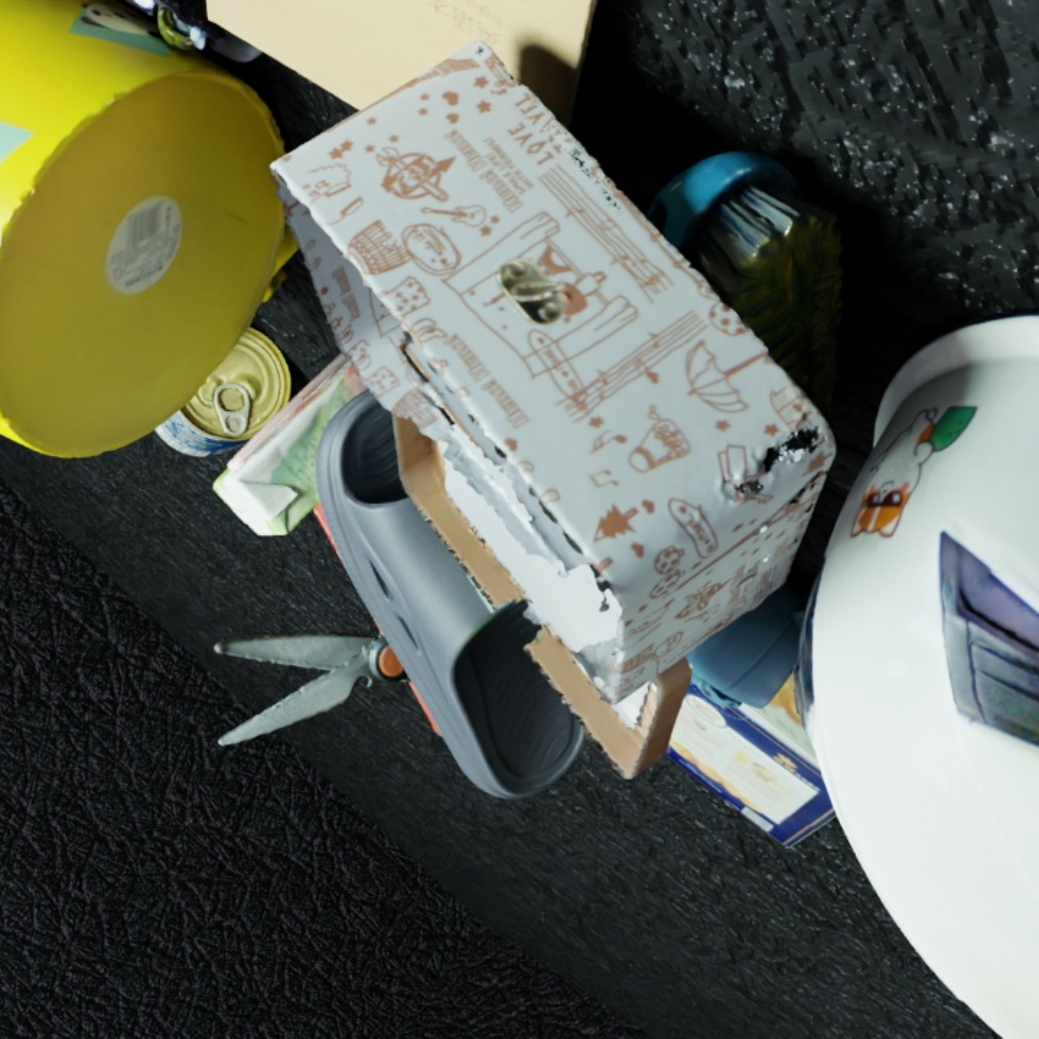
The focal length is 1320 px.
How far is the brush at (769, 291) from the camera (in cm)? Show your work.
Edge pixels: (653, 201), (831, 400)
Physical span across the view ≈ 9.0 cm
Apparent span = √((831 − 653)² + (400 − 201)²) = 267 px
Depth = focal length × physical span ÷ apparent span = 1320 × 9.0 ÷ 267 = 44.5 cm
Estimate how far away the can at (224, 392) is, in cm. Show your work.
Edge pixels: (276, 344), (178, 452)
Physical span across the view ≈ 9.7 cm
Apparent span = √((276 − 178)² + (452 − 344)²) = 146 px
Depth = focal length × physical span ÷ apparent span = 1320 × 9.7 ÷ 146 = 87.7 cm
